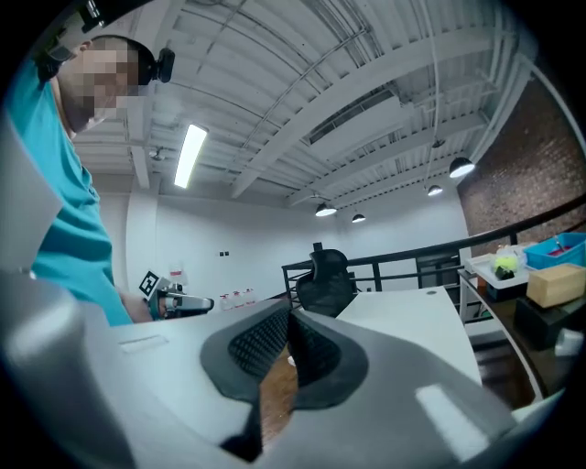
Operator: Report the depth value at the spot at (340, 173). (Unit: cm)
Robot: 331.7 cm
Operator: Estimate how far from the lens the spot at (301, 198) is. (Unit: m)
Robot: 4.060 m
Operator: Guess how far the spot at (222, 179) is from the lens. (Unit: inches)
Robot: 120.5 in
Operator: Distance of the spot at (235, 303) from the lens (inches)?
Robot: 107.5 in
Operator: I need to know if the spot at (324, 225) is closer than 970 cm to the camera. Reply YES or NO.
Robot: YES
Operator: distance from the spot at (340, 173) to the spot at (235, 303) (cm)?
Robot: 397.5 cm
